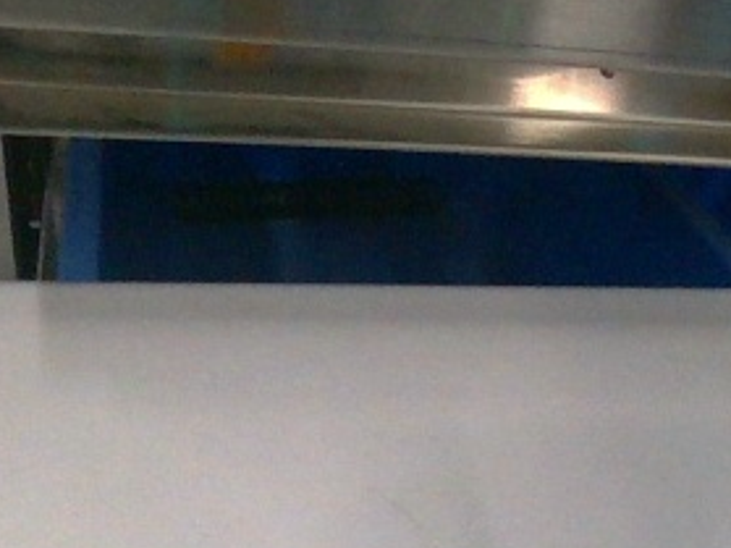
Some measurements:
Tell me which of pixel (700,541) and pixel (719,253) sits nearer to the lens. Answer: The closer one is pixel (700,541).
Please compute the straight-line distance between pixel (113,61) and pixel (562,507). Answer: Just about 7.7 in.
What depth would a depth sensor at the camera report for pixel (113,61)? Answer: 12.8 in or so.
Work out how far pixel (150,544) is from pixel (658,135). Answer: It comes to 8.3 in.
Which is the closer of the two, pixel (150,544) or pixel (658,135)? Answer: Pretty sure it's pixel (150,544).
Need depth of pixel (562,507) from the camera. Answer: About 13.4 in.
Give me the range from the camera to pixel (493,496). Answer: Estimated at 13.4 in.
